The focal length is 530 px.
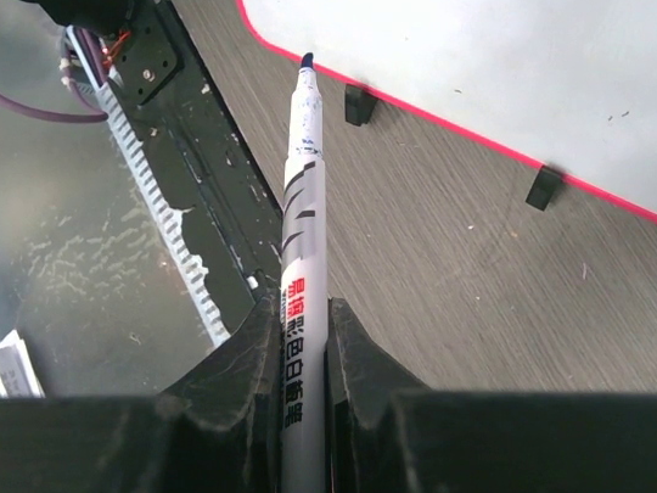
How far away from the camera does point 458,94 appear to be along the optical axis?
315 millimetres

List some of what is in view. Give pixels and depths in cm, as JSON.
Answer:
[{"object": "uncapped white marker", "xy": [304, 188], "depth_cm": 12.2}]

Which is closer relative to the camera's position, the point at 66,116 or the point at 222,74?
the point at 222,74

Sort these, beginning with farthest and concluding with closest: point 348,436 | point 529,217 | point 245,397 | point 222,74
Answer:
point 222,74, point 529,217, point 245,397, point 348,436

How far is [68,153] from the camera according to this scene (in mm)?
572

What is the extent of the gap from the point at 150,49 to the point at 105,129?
10.5 centimetres

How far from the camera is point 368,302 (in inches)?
16.25

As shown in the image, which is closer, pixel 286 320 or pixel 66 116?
pixel 286 320

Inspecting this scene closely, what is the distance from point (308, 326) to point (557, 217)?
0.916 feet

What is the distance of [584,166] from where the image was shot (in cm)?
29.6

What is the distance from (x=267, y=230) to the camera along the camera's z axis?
0.453 metres

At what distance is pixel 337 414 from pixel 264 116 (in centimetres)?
39.2

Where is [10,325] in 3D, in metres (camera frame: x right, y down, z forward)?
(-0.406, 0.101, 0.659)

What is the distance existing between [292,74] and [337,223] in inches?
4.99

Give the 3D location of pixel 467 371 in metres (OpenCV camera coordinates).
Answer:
(0.100, 0.090, 0.379)

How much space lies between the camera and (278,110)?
43.6 centimetres

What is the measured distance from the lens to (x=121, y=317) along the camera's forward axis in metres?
0.552

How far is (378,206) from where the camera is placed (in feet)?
1.313
